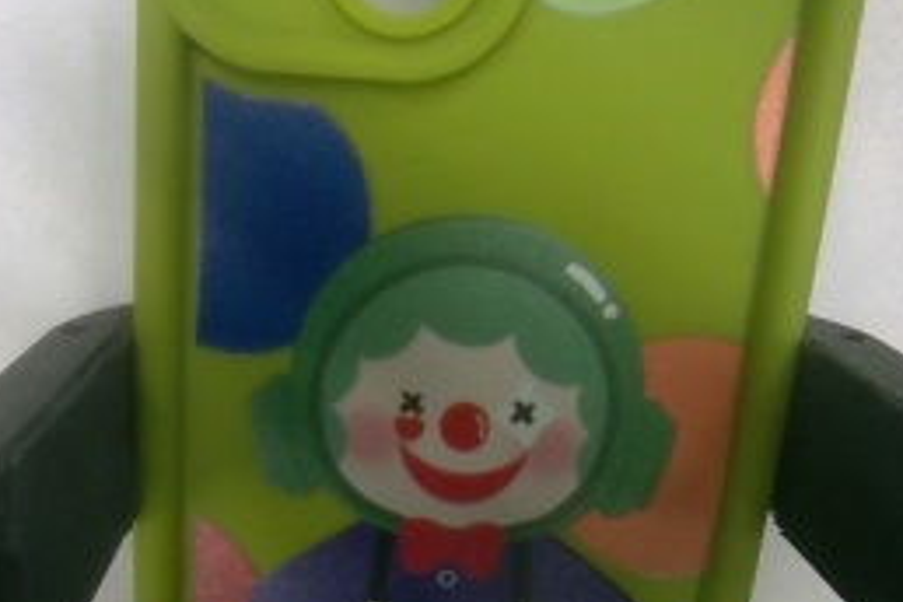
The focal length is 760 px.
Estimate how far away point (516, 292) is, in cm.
7.4
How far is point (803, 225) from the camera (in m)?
0.074
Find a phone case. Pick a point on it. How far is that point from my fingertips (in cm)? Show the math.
Where the fingertips would meet: pixel (437, 334), depth ≈ 11.2 cm
Phone case: pixel (488, 141), depth ≈ 7.2 cm
Forward = object depth − fingertip depth = 7.2 − 11.2 = -4.0 cm
Right of the fingertips ≈ 0.2 cm
Down from the fingertips ≈ -2.1 cm
Straight-line distance = √(forward² + right² + down²) = √((-4.0)² + 0.2² + (-2.1)²) = 4.5 cm
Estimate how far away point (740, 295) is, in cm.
7.6
